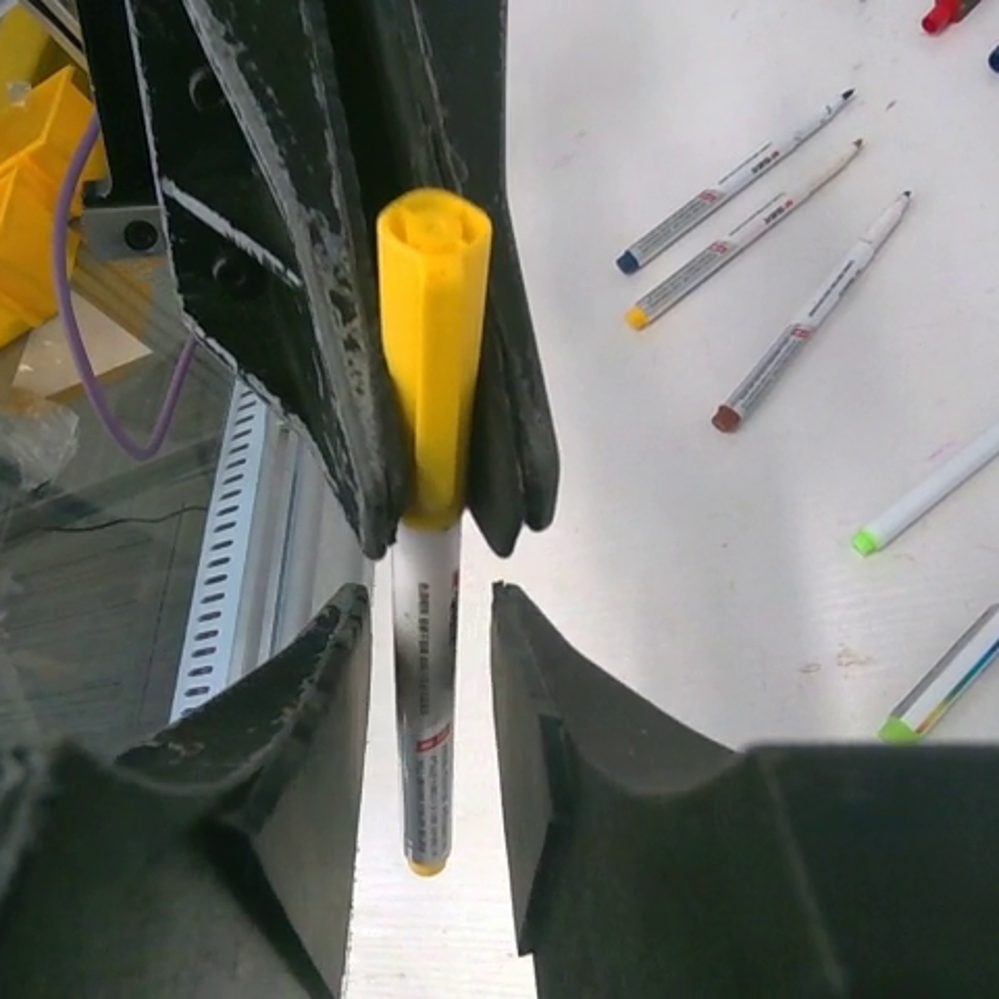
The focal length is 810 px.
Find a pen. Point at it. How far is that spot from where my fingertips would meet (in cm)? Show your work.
Where the fingertips would meet: at (432, 601), depth ≈ 14.9 cm
Pen: at (804, 323), depth ≈ 33.7 cm
Forward = object depth - fingertip depth = 33.7 - 14.9 = 18.8 cm
Right of the fingertips ≈ 15.4 cm
Down from the fingertips ≈ -9.3 cm
Total distance = sqrt(forward^2 + right^2 + down^2) = sqrt(18.8^2 + 15.4^2 + (-9.3)^2) = 26.0 cm
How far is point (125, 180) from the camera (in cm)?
15.0
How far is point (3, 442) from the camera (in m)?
0.68
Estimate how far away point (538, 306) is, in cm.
42.9
